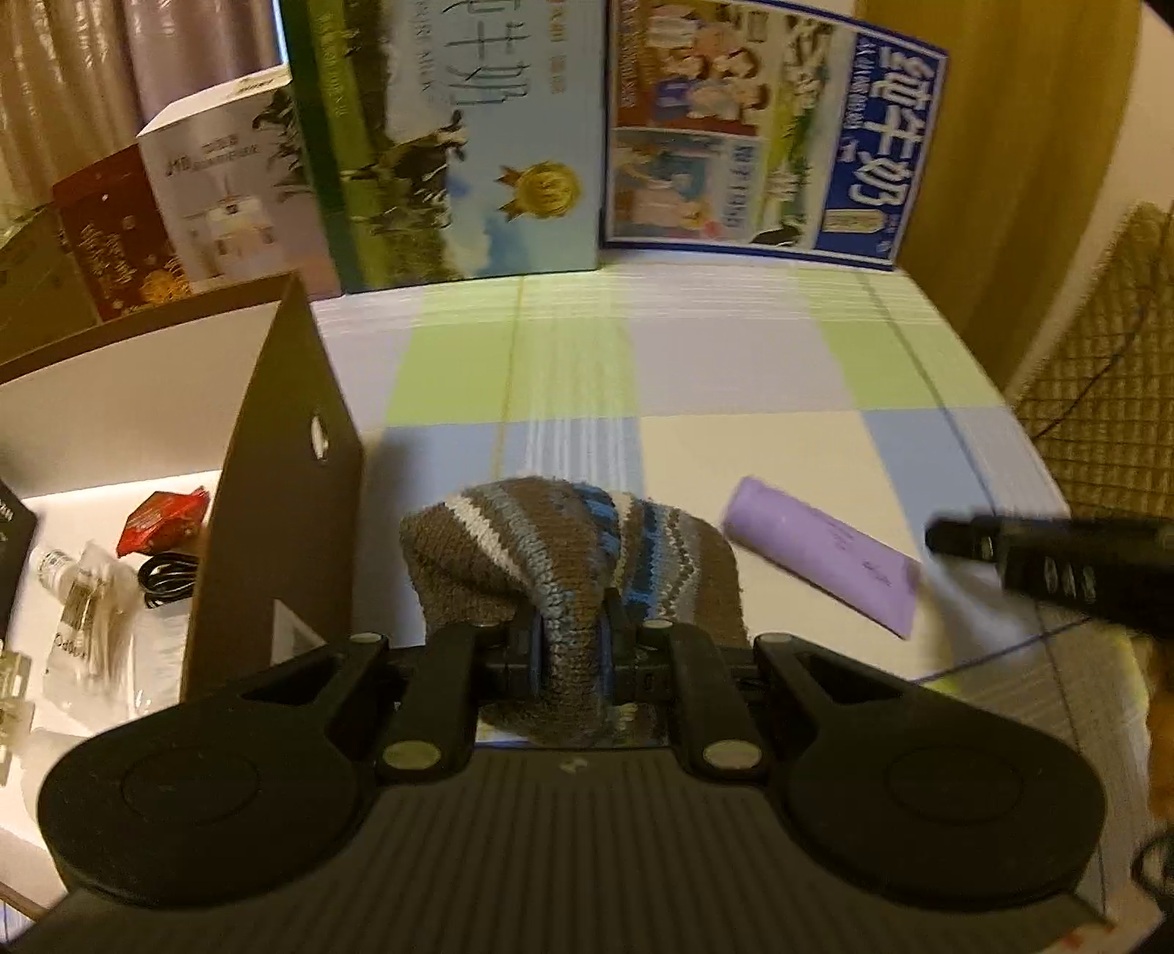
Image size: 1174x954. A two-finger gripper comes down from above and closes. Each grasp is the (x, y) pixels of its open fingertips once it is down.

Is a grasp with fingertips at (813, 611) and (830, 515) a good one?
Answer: Yes

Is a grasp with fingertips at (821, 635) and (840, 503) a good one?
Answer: Yes

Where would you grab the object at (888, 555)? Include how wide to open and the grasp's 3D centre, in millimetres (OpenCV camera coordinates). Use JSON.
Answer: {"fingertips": [[800, 625], [825, 499]], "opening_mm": 74, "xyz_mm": [114, 44, 240]}

